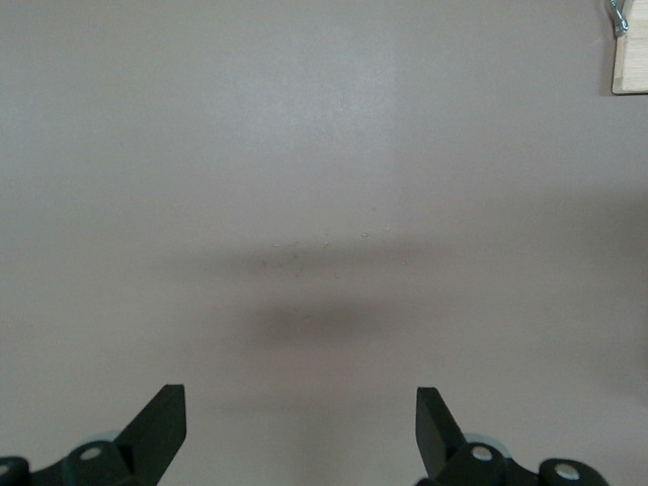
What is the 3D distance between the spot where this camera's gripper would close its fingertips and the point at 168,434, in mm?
53

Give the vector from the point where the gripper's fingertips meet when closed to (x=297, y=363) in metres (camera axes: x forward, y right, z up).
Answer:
(0.350, -0.029, -0.091)

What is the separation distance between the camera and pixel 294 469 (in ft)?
1.803

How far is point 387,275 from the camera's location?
1.604 ft

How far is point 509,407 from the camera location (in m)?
0.532

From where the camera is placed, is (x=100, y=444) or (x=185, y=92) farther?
(x=185, y=92)

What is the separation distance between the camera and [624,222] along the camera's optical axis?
477 mm

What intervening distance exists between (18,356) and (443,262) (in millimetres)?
561

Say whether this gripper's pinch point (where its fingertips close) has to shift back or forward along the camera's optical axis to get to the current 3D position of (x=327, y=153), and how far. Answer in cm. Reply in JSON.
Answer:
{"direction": "forward", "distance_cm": 29.1}

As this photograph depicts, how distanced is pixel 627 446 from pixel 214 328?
1.948 ft

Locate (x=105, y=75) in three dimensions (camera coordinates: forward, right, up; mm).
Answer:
(433, -246, 192)

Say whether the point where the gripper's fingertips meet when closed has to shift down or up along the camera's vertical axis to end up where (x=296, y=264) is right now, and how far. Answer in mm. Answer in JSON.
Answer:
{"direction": "up", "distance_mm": 41}

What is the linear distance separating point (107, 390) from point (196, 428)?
0.129 metres

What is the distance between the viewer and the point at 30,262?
18.88 inches

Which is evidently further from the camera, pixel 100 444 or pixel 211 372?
pixel 211 372

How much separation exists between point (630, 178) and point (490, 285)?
0.674ft

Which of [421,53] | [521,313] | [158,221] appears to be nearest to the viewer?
[421,53]

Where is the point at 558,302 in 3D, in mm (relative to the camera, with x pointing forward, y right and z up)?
(499, 296, -70)

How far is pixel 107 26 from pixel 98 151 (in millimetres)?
134

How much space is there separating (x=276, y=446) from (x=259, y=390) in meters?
0.089

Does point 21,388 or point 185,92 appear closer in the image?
point 185,92

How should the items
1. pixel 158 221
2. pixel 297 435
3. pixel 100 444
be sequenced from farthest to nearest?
1. pixel 297 435
2. pixel 158 221
3. pixel 100 444

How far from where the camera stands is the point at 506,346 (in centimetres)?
51.2

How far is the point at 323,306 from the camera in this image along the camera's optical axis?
497 millimetres

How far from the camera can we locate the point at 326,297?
0.494 m

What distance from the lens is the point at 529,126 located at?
451 mm

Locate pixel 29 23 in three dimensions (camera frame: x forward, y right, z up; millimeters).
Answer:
(421, -320, 241)
